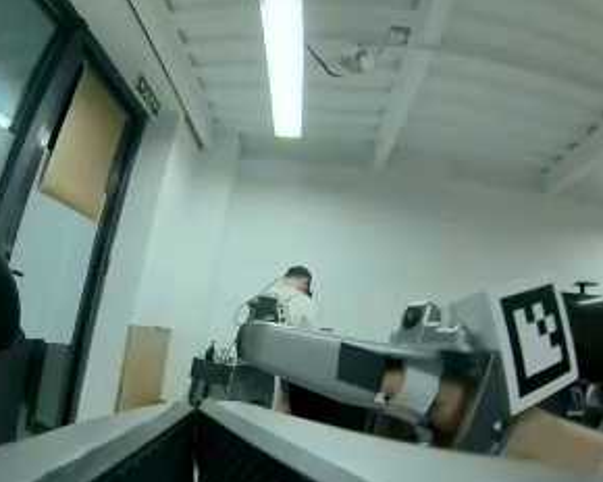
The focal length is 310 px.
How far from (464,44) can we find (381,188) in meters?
1.34

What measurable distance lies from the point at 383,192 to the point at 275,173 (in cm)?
97.3

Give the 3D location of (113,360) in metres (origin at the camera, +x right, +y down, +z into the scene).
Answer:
(-1.134, 0.766, 1.632)

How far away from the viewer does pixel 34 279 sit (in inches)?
47.61

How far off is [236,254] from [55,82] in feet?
6.07

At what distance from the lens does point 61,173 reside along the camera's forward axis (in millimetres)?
1356

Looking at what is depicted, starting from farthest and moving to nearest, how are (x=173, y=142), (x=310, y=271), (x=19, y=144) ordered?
1. (x=310, y=271)
2. (x=173, y=142)
3. (x=19, y=144)

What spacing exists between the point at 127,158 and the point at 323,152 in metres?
1.74

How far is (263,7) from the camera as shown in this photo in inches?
47.34

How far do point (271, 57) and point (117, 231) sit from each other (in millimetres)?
1461

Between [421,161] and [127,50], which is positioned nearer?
[127,50]

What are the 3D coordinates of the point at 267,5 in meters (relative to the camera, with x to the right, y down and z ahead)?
(-0.086, -1.014, 1.191)

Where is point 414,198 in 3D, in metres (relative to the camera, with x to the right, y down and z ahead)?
(1.011, -0.374, 2.876)

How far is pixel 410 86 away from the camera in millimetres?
1974

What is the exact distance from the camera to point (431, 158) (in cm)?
300.9

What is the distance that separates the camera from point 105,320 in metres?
1.69

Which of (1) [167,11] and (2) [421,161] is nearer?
(1) [167,11]

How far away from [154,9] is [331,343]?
2095mm

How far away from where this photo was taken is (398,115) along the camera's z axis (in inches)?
89.10

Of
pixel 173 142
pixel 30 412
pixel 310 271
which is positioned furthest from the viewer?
pixel 310 271

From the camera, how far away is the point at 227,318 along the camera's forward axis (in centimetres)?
245.1

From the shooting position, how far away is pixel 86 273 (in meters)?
1.64

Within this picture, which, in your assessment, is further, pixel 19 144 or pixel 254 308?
pixel 254 308
